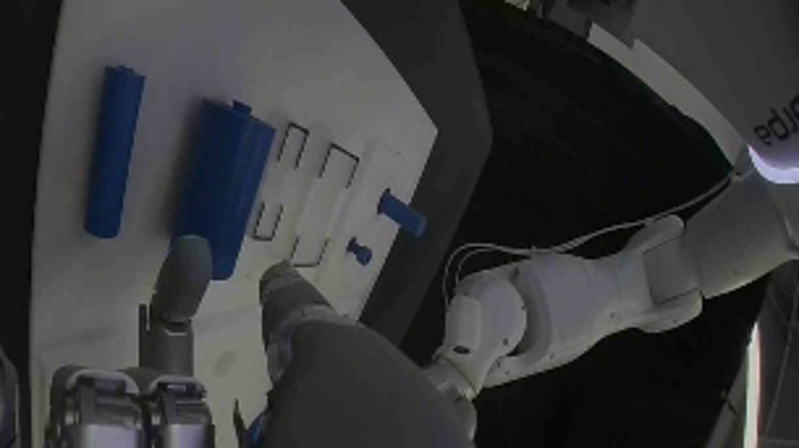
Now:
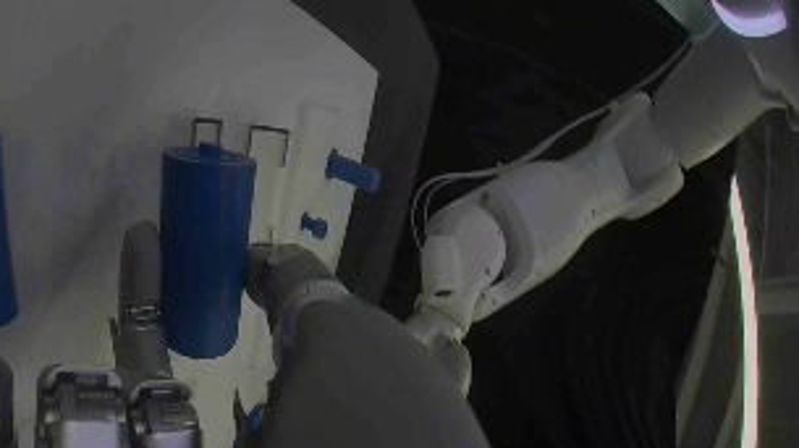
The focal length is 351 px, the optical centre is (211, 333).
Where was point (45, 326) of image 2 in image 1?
[131, 257]
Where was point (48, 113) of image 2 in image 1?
[179, 75]
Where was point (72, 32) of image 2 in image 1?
[211, 15]
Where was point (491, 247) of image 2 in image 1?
[512, 320]
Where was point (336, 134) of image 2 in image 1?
[393, 175]
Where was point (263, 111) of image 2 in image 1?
[340, 133]
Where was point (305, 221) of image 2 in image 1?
[352, 245]
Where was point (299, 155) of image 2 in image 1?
[360, 184]
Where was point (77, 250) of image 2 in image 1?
[173, 200]
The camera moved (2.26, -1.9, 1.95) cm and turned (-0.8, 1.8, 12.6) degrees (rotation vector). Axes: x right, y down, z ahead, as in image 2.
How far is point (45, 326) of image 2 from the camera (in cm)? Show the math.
Match in image 1: (131, 257)
Lens distortion: too large to triangulate
Depth ≈ 14.0 cm
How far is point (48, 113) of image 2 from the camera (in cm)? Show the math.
Match in image 1: (179, 75)
Lens distortion: too large to triangulate
Depth ≈ 10.8 cm
